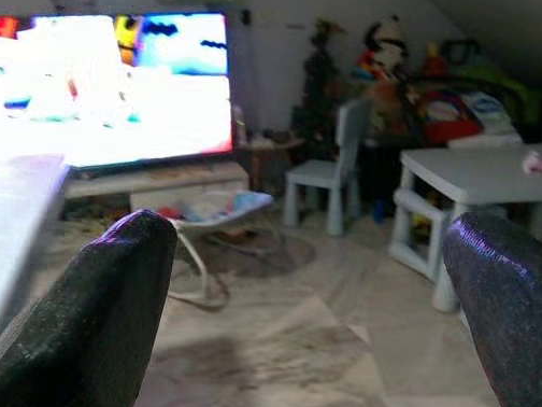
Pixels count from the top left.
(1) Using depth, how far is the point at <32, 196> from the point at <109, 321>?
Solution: around 675 mm
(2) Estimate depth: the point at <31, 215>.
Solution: around 582 mm
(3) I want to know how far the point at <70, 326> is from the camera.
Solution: around 60 mm
